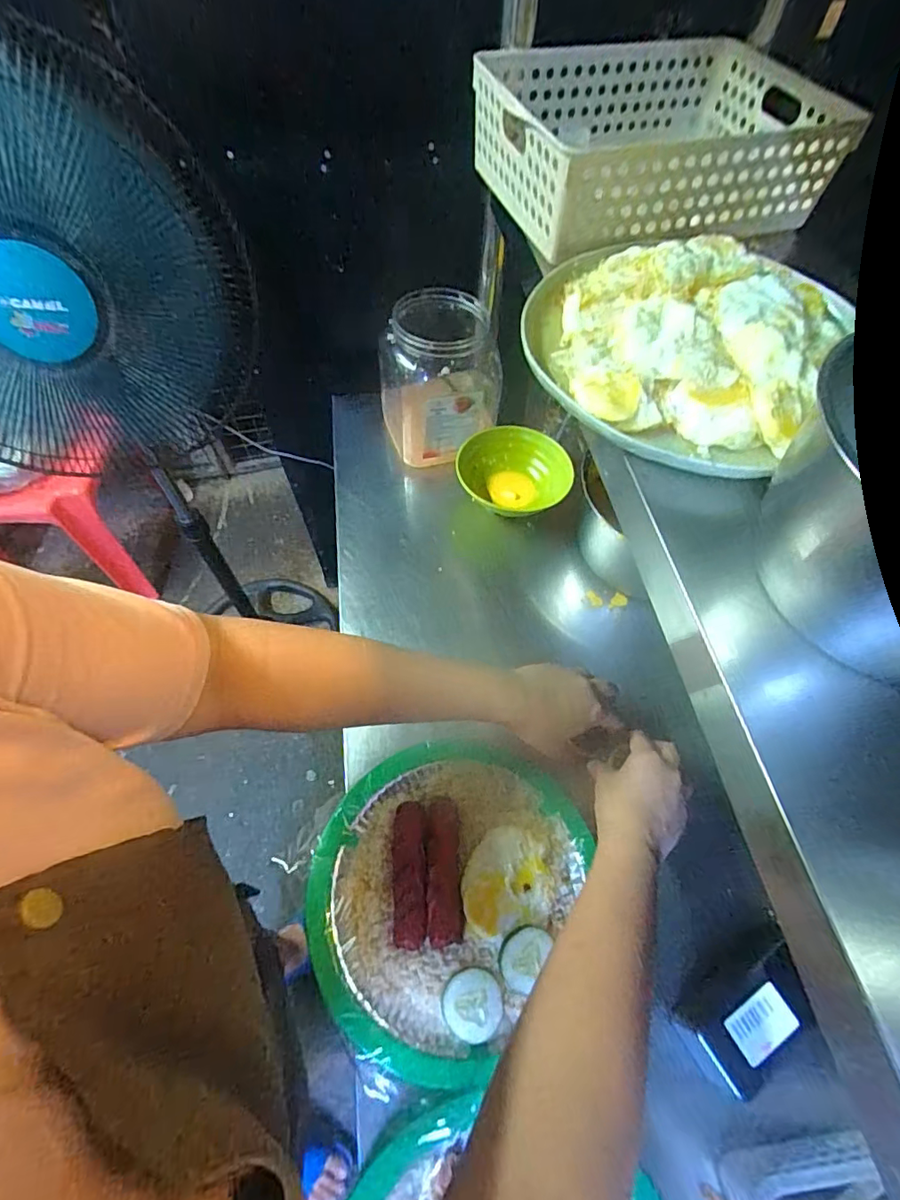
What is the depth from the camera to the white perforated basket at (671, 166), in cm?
46.8
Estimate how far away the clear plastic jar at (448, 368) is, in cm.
67.6
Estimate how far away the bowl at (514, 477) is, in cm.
67.3
